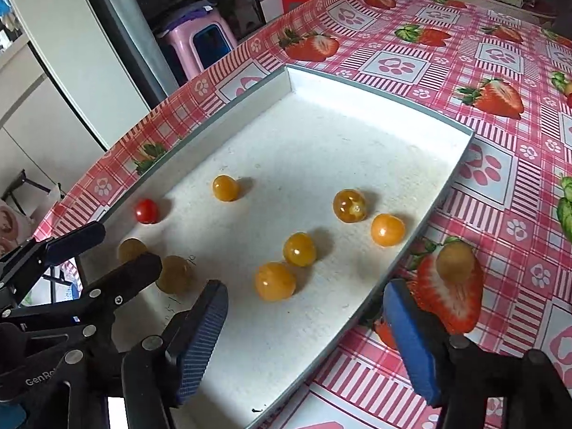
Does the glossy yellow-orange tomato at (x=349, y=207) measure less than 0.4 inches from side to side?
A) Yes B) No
B) No
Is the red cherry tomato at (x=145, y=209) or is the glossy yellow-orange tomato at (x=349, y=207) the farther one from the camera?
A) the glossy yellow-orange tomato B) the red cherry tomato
B) the red cherry tomato
